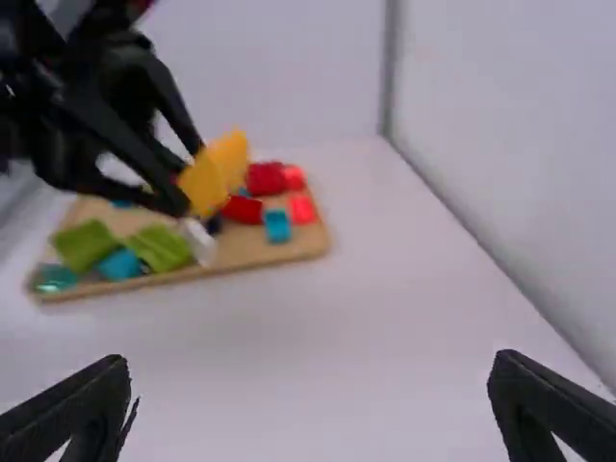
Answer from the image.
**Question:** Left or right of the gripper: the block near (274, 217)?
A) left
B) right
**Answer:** A)

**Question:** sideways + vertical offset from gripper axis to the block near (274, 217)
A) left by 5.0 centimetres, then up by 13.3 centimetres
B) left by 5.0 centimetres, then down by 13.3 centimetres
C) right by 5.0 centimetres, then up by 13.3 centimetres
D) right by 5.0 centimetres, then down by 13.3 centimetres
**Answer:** B)

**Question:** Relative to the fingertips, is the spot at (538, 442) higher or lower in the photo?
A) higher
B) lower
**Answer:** B)

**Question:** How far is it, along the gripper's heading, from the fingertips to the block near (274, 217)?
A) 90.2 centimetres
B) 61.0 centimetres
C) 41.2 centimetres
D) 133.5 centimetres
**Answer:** C)

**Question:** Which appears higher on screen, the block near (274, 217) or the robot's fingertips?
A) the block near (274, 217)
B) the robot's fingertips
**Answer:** A)

